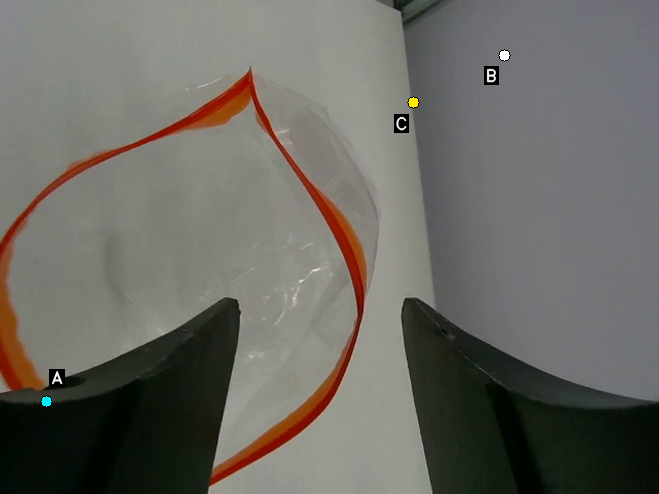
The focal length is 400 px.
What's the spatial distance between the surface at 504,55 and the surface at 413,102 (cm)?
11.4 centimeters.

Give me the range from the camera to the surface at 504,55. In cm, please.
40.3 centimeters.

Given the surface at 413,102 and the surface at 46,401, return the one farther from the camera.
The surface at 413,102.

